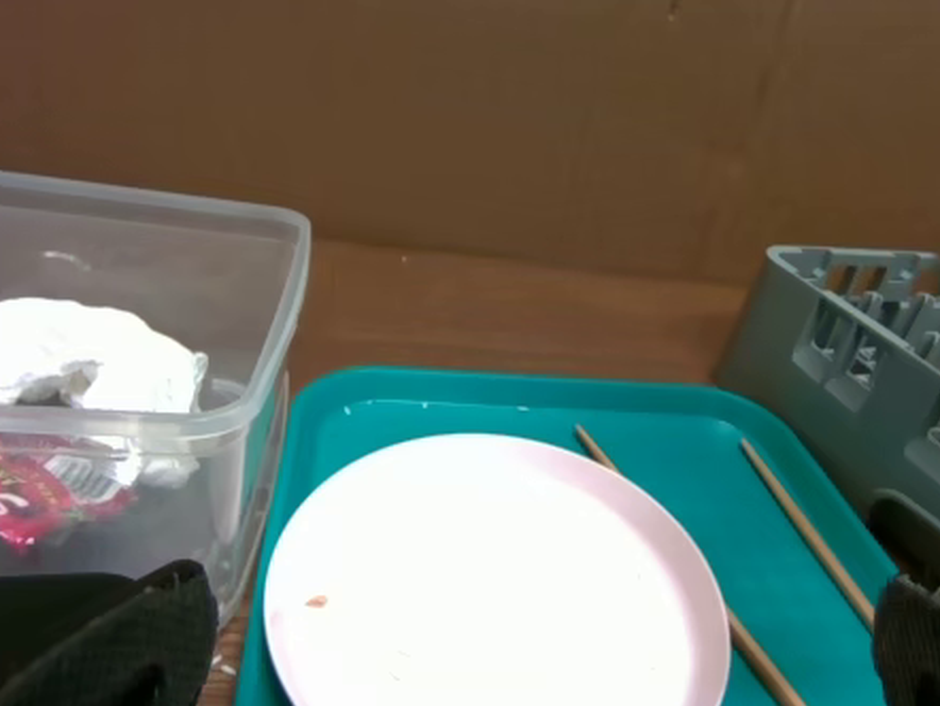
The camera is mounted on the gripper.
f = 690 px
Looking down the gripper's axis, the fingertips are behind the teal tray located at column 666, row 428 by 11.9 inches.
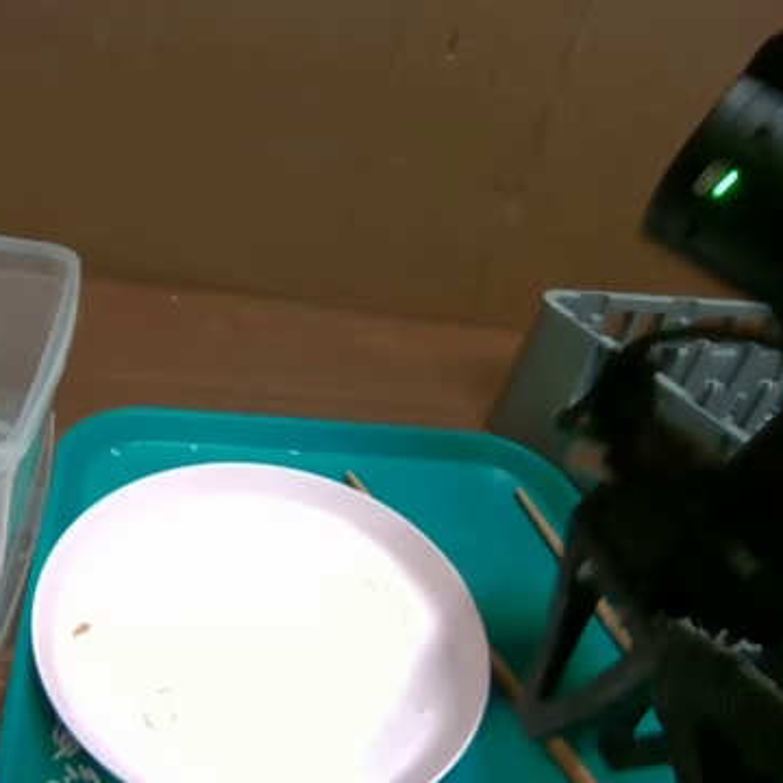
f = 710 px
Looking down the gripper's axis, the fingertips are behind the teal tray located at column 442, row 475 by 11.9 inches.
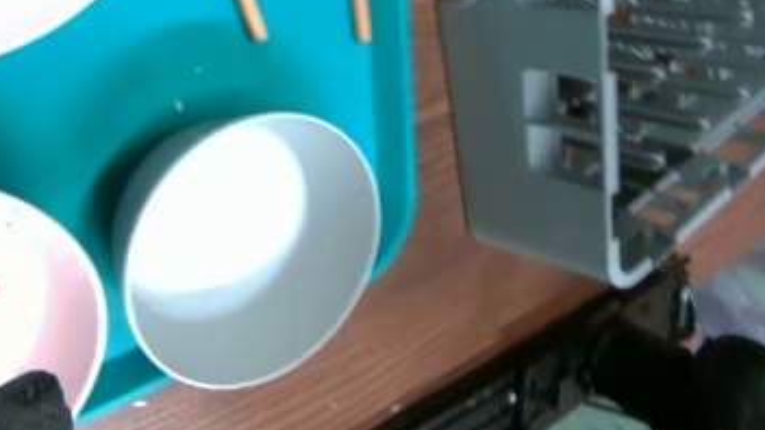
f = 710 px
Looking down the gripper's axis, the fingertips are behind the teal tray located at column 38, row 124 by 6.8 inches.
